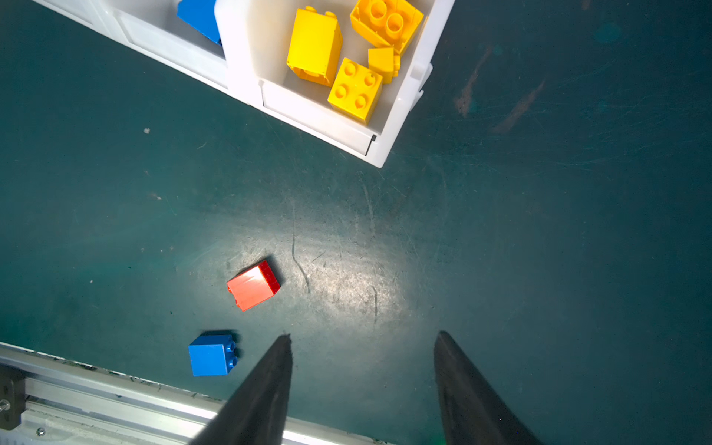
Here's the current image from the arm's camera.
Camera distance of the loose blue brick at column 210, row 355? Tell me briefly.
Somewhere near 25.3 centimetres.
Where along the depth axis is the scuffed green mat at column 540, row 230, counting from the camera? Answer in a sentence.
That's 23.1 centimetres.
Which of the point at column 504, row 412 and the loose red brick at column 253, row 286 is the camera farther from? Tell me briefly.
Farther: the loose red brick at column 253, row 286
